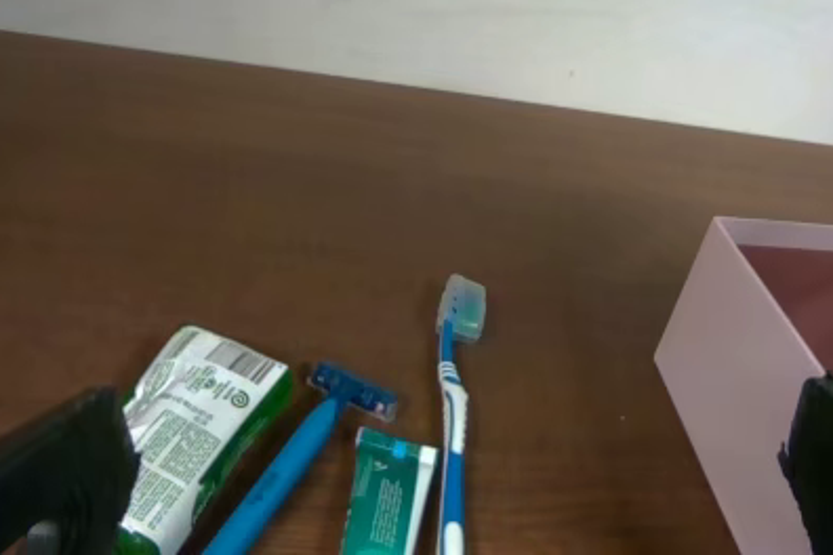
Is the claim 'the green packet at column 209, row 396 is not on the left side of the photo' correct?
No

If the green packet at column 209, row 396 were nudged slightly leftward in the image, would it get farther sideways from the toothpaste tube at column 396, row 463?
Yes

